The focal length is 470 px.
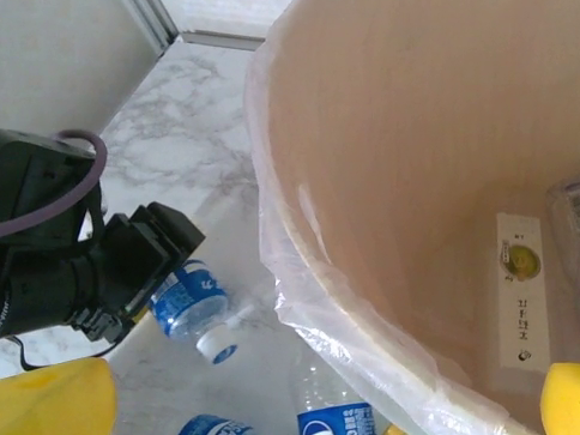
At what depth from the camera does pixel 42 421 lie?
0.08m

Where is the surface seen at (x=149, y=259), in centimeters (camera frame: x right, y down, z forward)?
(-10.6, 3.2, 36.9)

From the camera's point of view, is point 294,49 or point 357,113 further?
point 357,113

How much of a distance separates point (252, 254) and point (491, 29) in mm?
318

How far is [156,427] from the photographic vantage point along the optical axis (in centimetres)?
43.2

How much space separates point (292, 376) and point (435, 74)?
0.912ft

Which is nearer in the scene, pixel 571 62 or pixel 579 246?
pixel 571 62

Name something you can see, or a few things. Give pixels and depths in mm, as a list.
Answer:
- bin (422, 91): 274 mm

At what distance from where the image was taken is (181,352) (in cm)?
46.1

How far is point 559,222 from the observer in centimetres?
34.7

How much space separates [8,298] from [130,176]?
0.35 meters

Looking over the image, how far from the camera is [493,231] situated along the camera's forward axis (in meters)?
0.36

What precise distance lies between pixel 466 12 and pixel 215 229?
35.3 centimetres

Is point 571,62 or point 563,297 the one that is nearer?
point 571,62

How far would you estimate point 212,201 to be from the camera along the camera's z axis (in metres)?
0.55

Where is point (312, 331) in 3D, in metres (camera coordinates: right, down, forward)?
(0.006, 0.028, 0.118)

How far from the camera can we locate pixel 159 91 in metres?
0.69

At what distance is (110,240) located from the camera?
0.36m
